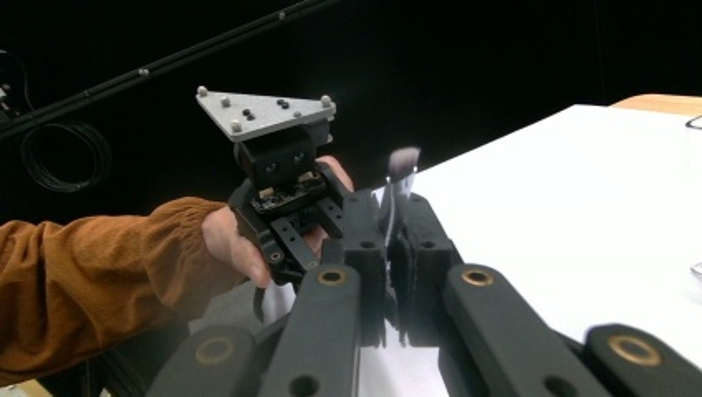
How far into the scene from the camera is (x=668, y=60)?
0.986 meters

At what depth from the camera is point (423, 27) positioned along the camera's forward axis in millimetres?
928

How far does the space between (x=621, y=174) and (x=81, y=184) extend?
3.985ft

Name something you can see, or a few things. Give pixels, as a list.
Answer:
- brush (401, 161)

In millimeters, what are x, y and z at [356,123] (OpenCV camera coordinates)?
(17, -205, 995)

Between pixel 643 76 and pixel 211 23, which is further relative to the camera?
pixel 643 76

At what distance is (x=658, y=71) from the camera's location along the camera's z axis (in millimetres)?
998

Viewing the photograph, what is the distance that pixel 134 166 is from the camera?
3.327 feet

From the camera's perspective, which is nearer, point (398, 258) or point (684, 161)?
point (398, 258)

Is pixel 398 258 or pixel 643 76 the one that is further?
pixel 643 76

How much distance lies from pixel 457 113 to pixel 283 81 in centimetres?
48.5

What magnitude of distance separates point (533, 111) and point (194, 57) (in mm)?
936

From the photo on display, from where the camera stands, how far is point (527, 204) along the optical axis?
1.178 ft

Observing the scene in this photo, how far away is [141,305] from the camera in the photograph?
32.1 centimetres

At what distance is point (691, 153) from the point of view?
195 mm

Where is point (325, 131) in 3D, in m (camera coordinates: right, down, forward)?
(-0.016, -0.042, 0.232)

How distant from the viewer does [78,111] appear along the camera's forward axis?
0.946 metres

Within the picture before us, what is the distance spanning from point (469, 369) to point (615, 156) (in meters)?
0.409
